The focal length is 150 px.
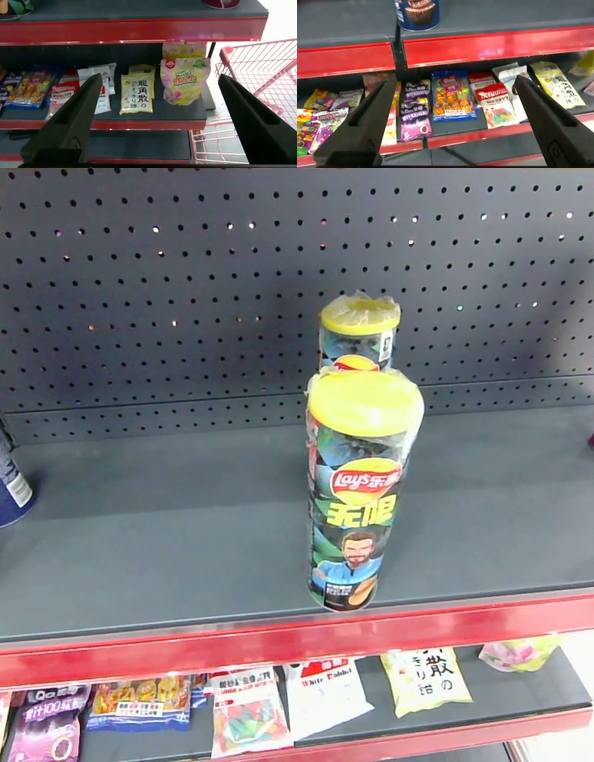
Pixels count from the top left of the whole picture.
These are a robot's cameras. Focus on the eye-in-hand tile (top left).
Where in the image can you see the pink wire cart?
(226, 55)

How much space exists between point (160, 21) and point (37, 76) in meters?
0.71

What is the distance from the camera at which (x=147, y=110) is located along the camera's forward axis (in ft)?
1.99

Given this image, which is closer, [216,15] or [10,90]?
[216,15]

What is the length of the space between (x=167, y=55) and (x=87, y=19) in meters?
0.37

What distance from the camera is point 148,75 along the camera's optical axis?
688 millimetres

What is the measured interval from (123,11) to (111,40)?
5.5 cm

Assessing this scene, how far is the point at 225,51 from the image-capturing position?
517 mm

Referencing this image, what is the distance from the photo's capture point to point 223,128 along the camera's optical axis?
1138 millimetres

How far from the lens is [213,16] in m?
0.25

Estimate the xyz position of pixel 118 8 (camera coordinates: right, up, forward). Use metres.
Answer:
(-0.050, 0.137, 0.274)

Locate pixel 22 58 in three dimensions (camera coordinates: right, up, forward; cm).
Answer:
(-62.0, 12.8, 75.9)

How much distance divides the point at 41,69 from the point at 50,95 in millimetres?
158

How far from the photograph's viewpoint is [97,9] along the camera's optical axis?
277 millimetres

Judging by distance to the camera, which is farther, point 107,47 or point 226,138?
point 226,138

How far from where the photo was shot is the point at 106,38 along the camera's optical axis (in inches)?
10.73

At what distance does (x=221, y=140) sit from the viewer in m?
1.08

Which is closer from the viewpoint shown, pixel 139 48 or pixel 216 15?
pixel 216 15
